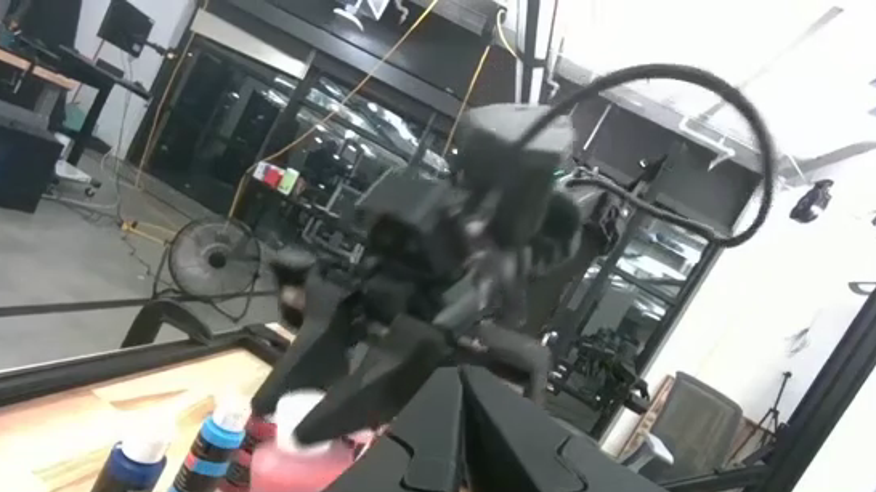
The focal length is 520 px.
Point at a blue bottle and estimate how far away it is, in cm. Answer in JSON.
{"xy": [135, 465], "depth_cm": 31.7}
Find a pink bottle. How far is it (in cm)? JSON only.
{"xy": [296, 470], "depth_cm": 24.5}
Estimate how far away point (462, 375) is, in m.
0.100
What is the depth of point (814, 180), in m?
3.366
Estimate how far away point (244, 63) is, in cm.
416.4
